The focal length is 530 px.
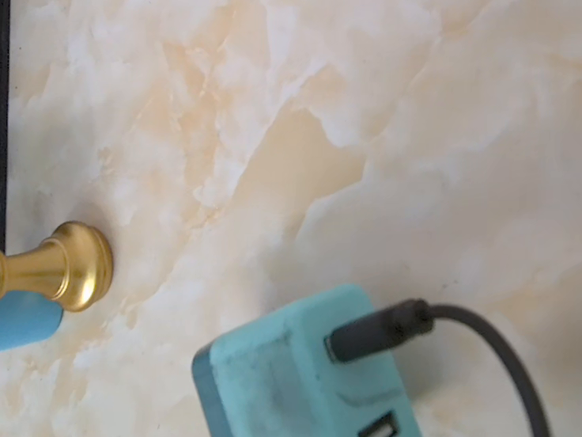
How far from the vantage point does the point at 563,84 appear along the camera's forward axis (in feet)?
0.355

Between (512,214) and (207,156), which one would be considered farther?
(207,156)

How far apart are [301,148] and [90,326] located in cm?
10.4

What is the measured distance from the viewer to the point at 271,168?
0.150 metres

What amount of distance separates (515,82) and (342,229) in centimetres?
5.3

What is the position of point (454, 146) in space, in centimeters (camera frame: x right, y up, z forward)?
(3.8, 1.6, 12.1)

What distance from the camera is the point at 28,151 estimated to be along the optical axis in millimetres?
212

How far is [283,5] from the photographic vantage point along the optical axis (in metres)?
0.146

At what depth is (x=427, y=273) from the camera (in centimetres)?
12.5

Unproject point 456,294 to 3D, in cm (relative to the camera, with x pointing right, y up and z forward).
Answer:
(3.9, -1.6, 12.2)

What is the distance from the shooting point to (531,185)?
0.112 metres

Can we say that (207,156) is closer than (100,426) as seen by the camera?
Yes

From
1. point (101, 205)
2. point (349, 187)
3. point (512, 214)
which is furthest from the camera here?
point (101, 205)

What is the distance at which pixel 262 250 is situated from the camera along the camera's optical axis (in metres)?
0.152

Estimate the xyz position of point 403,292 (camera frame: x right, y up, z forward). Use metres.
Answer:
(0.028, -0.017, 0.129)

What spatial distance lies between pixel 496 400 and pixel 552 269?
30mm

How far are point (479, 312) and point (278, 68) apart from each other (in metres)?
0.080

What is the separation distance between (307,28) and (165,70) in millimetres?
53

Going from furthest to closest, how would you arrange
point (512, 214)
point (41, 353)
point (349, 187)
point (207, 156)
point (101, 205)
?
point (41, 353)
point (101, 205)
point (207, 156)
point (349, 187)
point (512, 214)

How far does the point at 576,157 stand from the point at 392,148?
41mm

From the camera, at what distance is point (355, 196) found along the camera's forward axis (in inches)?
5.33

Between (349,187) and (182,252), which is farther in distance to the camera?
(182,252)

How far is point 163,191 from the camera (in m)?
0.173
